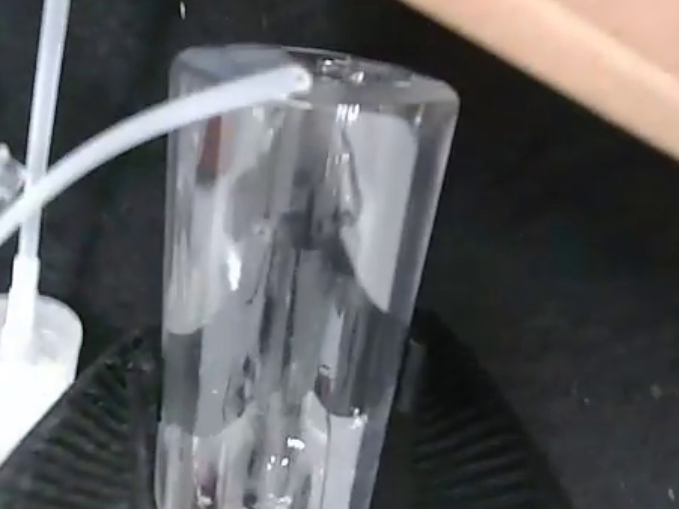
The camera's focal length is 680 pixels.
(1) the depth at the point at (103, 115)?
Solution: 4.8 inches.
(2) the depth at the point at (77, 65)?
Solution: 4.6 inches.
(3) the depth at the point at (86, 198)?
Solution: 5.1 inches.
